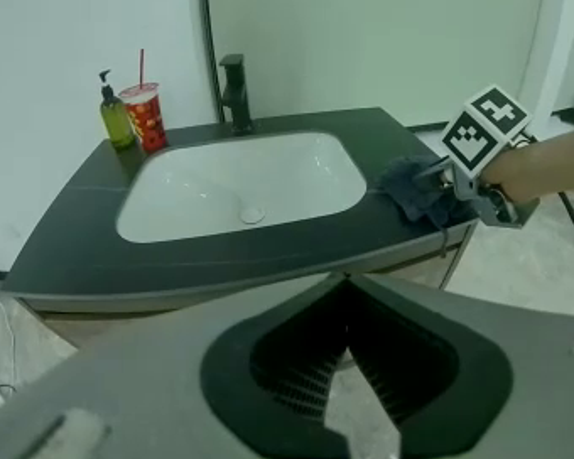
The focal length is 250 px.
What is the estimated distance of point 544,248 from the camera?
98.5 cm

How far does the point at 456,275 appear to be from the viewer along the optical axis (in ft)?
3.384

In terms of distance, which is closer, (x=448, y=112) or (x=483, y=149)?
(x=483, y=149)

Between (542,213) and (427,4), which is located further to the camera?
(542,213)

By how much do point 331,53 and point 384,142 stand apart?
0.458 m

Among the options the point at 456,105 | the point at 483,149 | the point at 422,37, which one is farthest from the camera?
the point at 456,105

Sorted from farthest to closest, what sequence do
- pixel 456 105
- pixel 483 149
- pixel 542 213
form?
pixel 542 213 → pixel 456 105 → pixel 483 149

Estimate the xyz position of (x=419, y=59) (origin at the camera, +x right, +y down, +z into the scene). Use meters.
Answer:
(0.512, -0.650, 0.748)

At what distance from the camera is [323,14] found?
61.4 centimetres

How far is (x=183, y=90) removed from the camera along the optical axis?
0.644 m

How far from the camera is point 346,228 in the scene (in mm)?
363

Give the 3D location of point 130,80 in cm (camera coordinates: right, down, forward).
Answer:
(-46.1, -38.0, 59.6)

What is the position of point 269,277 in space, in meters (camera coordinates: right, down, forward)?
(-0.022, 0.058, 0.321)

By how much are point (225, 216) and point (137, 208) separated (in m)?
0.181

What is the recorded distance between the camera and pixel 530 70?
74.6 cm

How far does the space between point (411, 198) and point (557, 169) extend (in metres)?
0.217

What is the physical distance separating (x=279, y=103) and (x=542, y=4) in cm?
140.6

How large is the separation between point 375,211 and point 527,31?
1.375 m

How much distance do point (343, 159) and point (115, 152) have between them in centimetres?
54.9

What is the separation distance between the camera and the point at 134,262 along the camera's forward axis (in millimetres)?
350

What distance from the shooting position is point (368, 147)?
1.686 ft

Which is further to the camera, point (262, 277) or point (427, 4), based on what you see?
point (427, 4)

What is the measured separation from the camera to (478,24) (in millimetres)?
627
